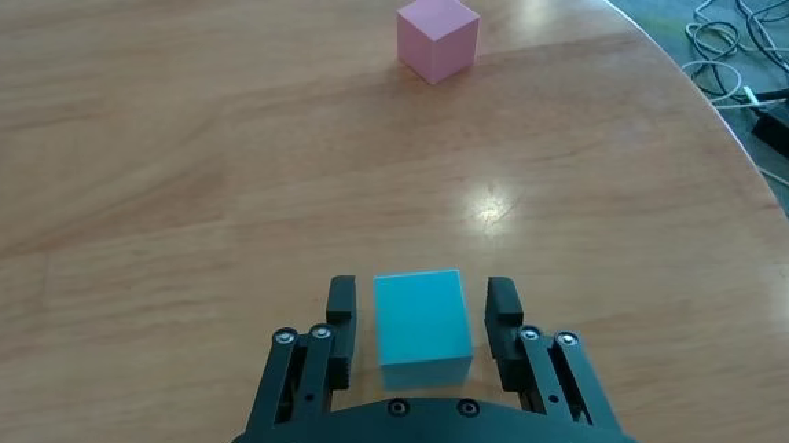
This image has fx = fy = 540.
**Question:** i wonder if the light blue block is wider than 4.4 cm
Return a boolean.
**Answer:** false

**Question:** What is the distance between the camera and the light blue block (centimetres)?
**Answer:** 17.2 cm.

